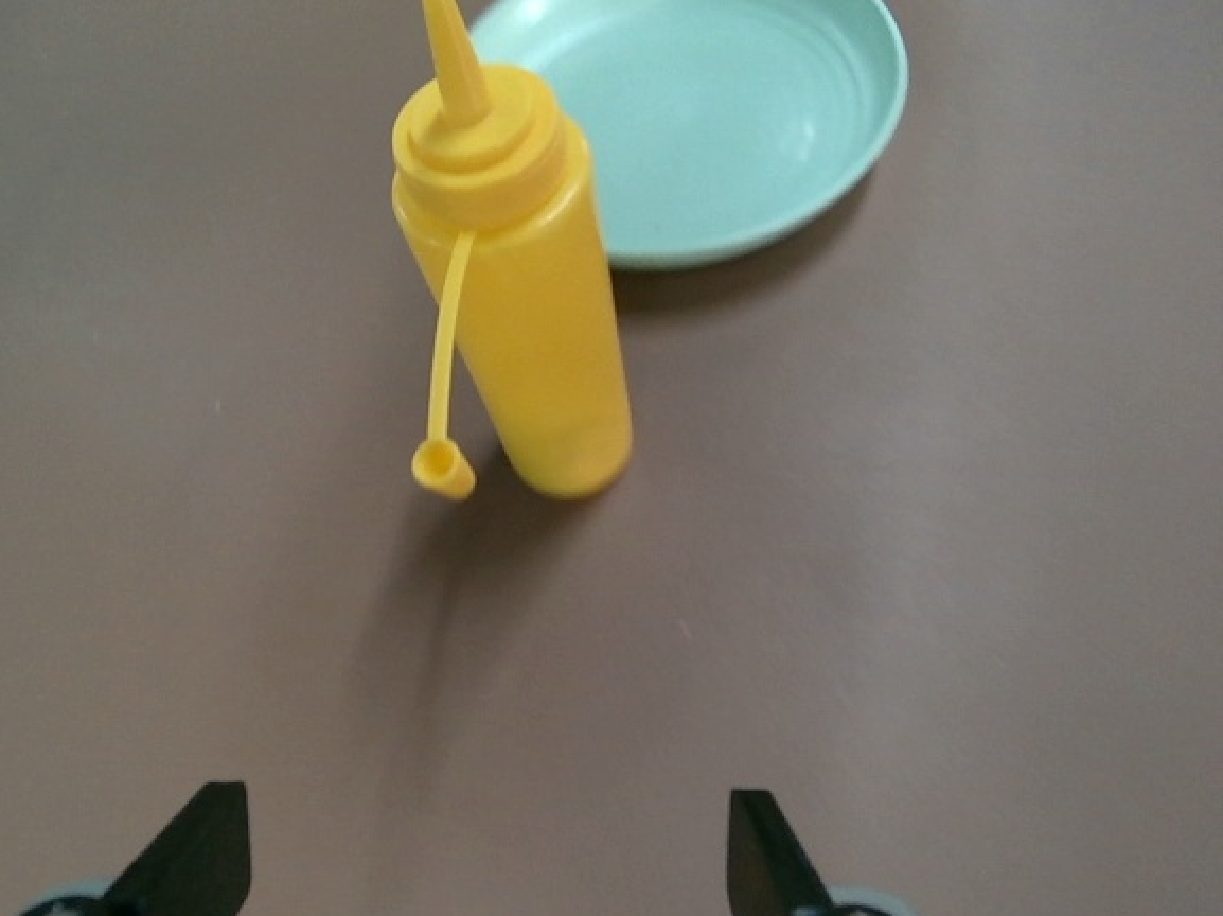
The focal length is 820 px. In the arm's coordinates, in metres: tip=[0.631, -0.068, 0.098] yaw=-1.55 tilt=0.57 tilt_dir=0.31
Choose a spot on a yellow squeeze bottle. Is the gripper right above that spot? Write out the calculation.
Yellow squeeze bottle: pixel (507, 310)
Going straight down, the gripper lands at: (570, 829)
Error right in the image ≈ 0.003 m
Error up in the image ≈ 0.112 m
Image right, in the arm's axes = (cos(yaw), sin(yaw)) = (cos(-1.55), sin(-1.55)) = (0.021, -1.000)
Image up, in the arm's axes = (-sin(yaw), cos(yaw)) = (1.000, 0.021)
Move = error right × image right + error up × image up = 0.003 × (0.021, -1.000) + 0.112 × (1.000, 0.021) = (0.112, -0.001) m
Goal = tip + move = (0.631, -0.068) + (0.112, -0.001) = (0.743, -0.069) m
Distance to move = √(0.112² + (-0.001)²) = 0.112 m
Lined up (within 0.02 m)? 0.112 ≥ 0.02, so no
